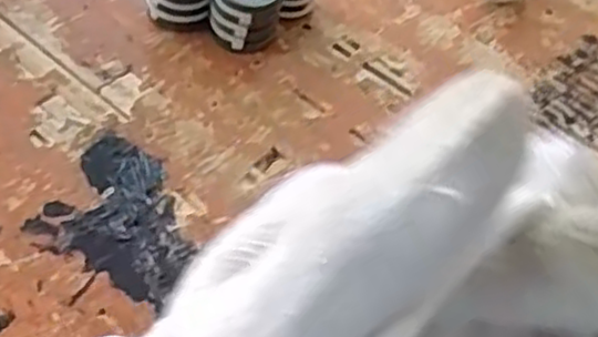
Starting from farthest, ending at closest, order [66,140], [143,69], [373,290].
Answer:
[143,69], [66,140], [373,290]

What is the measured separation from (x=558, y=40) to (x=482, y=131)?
56.1cm

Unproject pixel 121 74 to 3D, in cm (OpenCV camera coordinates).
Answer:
(-12.4, -6.6, 55.6)

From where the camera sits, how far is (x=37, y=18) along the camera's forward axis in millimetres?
580

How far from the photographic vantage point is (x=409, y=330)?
149 millimetres

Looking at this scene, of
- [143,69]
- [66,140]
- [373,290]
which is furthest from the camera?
[143,69]

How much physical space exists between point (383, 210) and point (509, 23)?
558 mm

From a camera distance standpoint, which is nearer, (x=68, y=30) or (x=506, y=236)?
(x=506, y=236)

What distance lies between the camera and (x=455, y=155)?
0.14 m

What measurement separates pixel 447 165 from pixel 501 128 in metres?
0.01

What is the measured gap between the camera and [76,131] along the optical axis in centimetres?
51.6

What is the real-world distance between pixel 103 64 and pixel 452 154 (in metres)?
0.46

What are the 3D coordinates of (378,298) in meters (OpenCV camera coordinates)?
(0.014, 0.023, 0.144)

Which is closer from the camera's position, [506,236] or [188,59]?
[506,236]

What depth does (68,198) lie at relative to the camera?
0.48 metres

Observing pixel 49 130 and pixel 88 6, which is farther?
pixel 88 6

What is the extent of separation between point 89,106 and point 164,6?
10.2cm

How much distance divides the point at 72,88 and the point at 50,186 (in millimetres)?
89

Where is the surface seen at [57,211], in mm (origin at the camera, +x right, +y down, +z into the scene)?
(-144, 25, 469)

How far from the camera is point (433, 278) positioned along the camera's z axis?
0.474 ft

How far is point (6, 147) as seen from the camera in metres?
0.49

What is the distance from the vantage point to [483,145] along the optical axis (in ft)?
0.45

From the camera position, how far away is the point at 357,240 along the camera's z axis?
0.471ft
